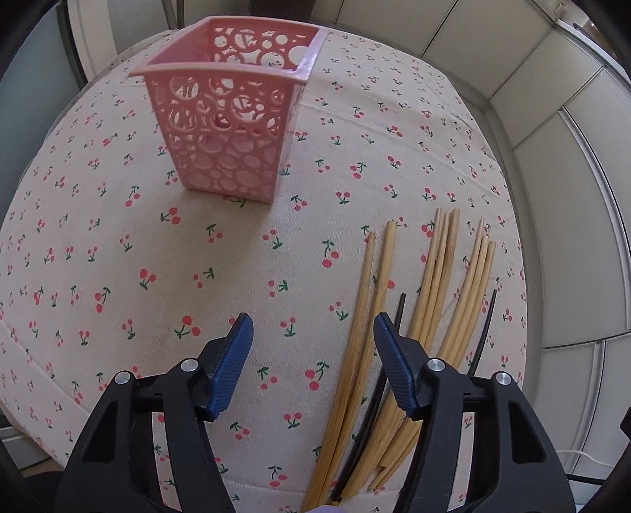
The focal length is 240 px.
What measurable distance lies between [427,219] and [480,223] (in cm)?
7.1

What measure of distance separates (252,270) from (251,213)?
1.52 inches

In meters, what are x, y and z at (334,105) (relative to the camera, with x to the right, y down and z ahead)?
(0.019, -0.150, 0.206)

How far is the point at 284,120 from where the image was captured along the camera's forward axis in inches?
3.39

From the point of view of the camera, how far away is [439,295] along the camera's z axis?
0.165m

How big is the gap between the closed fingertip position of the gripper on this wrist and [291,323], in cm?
1.8

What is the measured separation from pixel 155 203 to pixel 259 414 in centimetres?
15.5

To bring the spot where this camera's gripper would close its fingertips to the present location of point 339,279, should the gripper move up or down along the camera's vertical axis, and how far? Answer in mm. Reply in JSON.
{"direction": "up", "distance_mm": 21}

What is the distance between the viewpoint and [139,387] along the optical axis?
0.062 metres

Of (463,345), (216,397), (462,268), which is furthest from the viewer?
(462,268)

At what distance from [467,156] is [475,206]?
0.080 metres

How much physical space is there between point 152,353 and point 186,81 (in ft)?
0.472

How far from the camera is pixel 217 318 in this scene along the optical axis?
13.2 centimetres

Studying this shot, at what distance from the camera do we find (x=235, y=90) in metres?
0.071

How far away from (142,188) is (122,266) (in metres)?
0.060

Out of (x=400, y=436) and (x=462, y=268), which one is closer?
(x=400, y=436)

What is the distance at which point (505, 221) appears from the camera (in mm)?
221

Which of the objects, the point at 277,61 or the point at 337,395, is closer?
the point at 337,395

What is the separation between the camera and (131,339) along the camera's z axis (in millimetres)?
113

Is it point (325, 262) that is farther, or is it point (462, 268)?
point (462, 268)

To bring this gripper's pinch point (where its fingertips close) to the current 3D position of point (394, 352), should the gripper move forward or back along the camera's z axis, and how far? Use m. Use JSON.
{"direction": "back", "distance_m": 0.044}

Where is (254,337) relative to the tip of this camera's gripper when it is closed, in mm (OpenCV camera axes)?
(-35, 11, 3)

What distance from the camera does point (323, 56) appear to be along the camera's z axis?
0.228 meters

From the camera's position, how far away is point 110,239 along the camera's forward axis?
126 millimetres

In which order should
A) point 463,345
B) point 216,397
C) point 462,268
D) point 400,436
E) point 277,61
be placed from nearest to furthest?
1. point 216,397
2. point 400,436
3. point 463,345
4. point 462,268
5. point 277,61

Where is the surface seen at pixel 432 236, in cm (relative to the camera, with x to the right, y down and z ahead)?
(9.6, -1.8, 18.2)

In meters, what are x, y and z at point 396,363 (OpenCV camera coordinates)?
(0.031, 0.040, 0.083)
